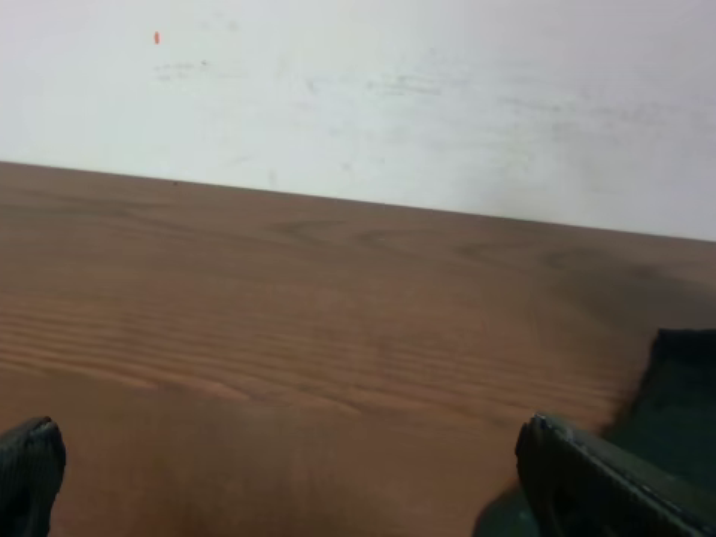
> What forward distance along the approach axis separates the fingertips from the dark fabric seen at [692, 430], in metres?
0.178 metres
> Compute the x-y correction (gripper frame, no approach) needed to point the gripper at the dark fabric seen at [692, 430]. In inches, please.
10.9 inches to the right, then 6.8 inches down
